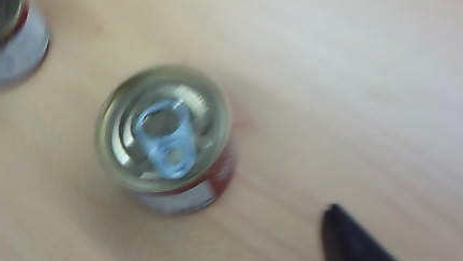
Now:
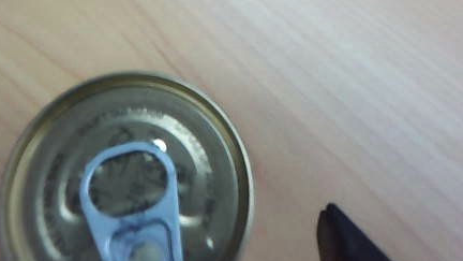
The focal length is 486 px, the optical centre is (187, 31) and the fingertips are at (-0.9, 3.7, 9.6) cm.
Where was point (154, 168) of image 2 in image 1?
[176, 113]
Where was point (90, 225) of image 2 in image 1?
[144, 143]
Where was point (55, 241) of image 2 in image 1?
[126, 154]
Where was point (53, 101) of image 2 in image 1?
[118, 85]
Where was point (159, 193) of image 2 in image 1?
[180, 124]
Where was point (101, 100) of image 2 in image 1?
[143, 84]
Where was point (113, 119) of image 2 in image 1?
[151, 92]
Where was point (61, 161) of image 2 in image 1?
[126, 116]
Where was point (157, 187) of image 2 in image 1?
[178, 121]
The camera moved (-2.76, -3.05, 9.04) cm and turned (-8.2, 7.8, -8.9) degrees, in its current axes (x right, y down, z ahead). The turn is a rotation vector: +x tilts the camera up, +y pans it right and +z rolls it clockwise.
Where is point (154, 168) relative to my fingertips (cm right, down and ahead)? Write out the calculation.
In image 1: (176, 113)
Lens distortion: small
Corrected for the turn = (176, 113) rotated by (8.2, -7.8, 8.9) degrees = (103, 36)
Disparity in y = 36 - 168 = -132 px
Pixels from centre = 36 - 31 = 5 px
Depth = (focal length * move down - pixels from centre * move ahead) / disparity = (486 * (-3.05) - 5 * 9.04) / (-132) = (-1482.3 - 45.2) / (-132) = -1527.5 / (-132) = 11.6 cm
Right of the camera = (x - centre x) * depth / focal length = (154 - 187) * 11.6 / 486 = -0.8 cm
Down from the camera = (y - centre y) * depth / focal length = (168 - 31) * 11.6 / 486 = 3.3 cm
From the fingertips = (right, down, depth) - fingertips = (-0.8, 3.3, 11.6) - (-0.9, 3.7, 9.6) = (0.1, -0.4, 2.0) cm
Would closing now pinch that exact spot? no
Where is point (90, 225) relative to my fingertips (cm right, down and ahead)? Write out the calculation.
In image 1: (144, 143)
Lens distortion: small
Corrected for the turn = (144, 143) rotated by (8.2, -7.8, 8.9) degrees = (66, 60)
Disparity in y = 60 - 225 = -165 px
Pixels from centre = 60 - 31 = 29 px
Depth = (focal length * move down - pixels from centre * move ahead) / disparity = (486 * (-3.05) - 29 * 9.04) / (-165) = (-1482.3 - 262.16) / (-165) = -1744.46 / (-165) = 10.6 cm
Right of the camera = (x - centre x) * depth / focal length = (90 - 187) * 10.6 / 486 = -2.1 cm
Down from the camera = (y - centre y) * depth / focal length = (225 - 31) * 10.6 / 486 = 4.2 cm
From the fingertips = (right, down, depth) - fingertips = (-2.1, 4.2, 10.6) - (-0.9, 3.7, 9.6) = (-1.2, 0.5, 1.0) cm
Would closing now pinch that exact spot? maybe
